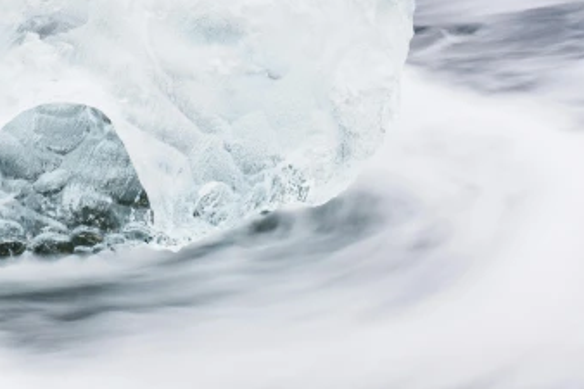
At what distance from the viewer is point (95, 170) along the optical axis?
345cm

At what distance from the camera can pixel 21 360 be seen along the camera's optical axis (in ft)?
10.2

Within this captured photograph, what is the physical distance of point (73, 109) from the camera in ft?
11.3

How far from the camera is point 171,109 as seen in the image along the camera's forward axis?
3.20m

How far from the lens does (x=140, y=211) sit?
348 centimetres

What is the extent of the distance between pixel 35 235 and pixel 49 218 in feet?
0.18

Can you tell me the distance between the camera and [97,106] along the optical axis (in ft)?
10.3

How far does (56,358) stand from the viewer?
3112mm

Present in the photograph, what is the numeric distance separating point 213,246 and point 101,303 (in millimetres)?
376

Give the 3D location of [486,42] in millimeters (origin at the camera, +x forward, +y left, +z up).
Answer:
(5023, -701, 549)

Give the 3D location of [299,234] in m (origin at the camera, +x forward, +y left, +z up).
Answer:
(3.65, -0.02, -0.10)

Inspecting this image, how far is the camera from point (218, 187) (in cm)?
332

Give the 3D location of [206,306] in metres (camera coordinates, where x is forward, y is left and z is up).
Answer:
(3.36, 0.21, -0.27)

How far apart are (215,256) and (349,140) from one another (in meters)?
0.45

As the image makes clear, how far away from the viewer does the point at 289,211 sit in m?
3.71

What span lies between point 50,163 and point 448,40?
2056 millimetres
